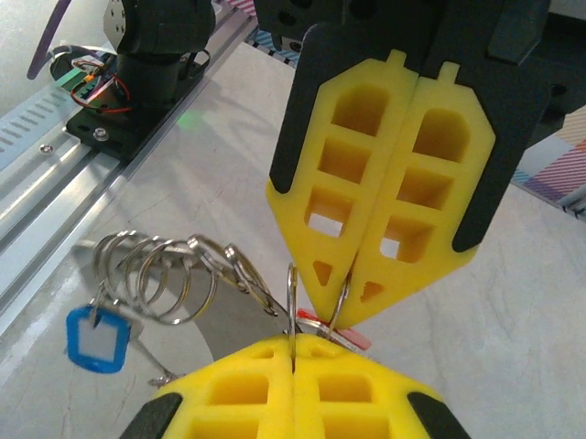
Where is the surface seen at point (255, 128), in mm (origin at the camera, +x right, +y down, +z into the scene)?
(-43, -119, 464)

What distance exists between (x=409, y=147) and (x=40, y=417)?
278 mm

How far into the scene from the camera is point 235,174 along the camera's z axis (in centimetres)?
40.7

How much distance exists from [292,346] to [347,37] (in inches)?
2.72

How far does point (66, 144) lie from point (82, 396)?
0.23m

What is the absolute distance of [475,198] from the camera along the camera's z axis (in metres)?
0.08

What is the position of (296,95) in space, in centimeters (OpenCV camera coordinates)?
(0.2, -2.8, 7.9)

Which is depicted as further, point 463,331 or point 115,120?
point 463,331

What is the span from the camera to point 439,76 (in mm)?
74

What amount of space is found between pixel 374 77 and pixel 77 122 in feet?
1.21

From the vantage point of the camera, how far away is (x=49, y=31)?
28.1cm

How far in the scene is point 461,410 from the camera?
34.7 centimetres

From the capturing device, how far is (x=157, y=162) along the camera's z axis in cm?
37.6

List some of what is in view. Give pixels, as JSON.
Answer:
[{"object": "blue key", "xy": [96, 338]}]

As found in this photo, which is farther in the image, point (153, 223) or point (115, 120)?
point (115, 120)

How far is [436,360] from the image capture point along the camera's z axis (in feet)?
1.21

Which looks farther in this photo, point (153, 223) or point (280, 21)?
point (153, 223)

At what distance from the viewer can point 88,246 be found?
300 mm
